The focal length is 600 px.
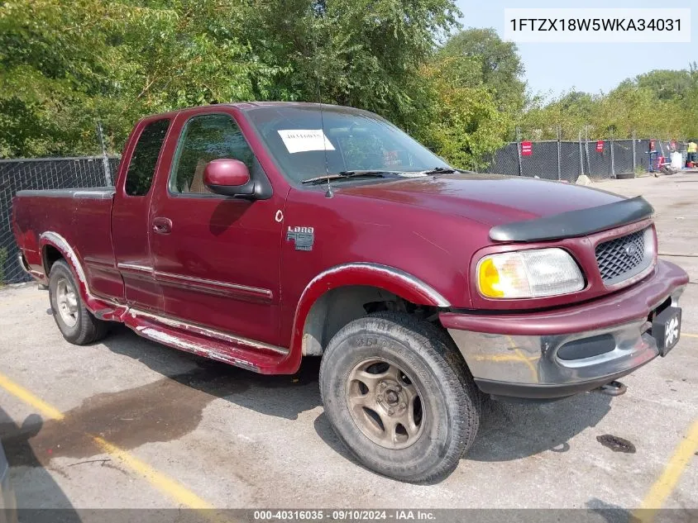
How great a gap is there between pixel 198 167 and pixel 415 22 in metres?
10.3

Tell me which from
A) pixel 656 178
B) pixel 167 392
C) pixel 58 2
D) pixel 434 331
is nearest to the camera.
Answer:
pixel 434 331

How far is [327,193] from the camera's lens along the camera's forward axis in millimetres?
3225

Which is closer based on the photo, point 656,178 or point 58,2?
point 58,2

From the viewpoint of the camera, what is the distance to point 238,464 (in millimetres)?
3314

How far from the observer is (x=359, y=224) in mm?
3004

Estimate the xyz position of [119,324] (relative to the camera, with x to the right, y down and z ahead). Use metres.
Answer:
(-2.30, 0.63, 6.05)

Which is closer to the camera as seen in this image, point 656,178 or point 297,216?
point 297,216

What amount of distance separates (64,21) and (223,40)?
14.9 feet

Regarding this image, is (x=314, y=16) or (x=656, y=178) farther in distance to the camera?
(x=656, y=178)

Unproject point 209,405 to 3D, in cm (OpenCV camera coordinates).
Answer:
(-95, 98, 412)

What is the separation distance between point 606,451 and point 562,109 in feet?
96.6

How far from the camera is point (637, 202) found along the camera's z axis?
3.27 m

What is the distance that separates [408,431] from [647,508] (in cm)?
115

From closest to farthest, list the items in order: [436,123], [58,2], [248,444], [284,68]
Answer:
1. [248,444]
2. [58,2]
3. [284,68]
4. [436,123]

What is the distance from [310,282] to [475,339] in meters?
0.95

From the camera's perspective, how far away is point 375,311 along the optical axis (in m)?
3.47

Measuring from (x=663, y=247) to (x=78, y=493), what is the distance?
28.7 feet

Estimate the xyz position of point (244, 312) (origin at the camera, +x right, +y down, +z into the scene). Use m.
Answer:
(-0.64, 0.31, 3.67)

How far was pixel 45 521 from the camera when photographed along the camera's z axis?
2843 millimetres

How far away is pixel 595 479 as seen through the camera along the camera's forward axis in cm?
305

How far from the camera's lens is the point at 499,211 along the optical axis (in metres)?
2.79

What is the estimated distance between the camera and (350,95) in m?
13.4
